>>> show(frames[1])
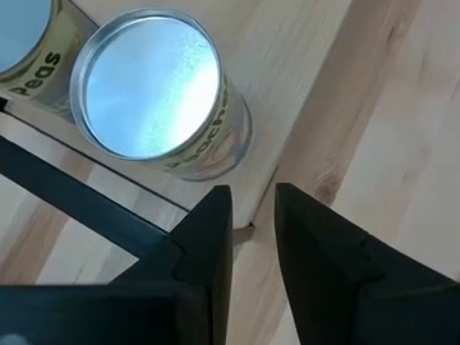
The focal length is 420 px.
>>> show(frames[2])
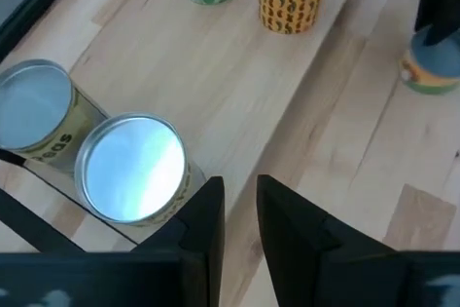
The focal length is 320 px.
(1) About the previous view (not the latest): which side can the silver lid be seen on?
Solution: left
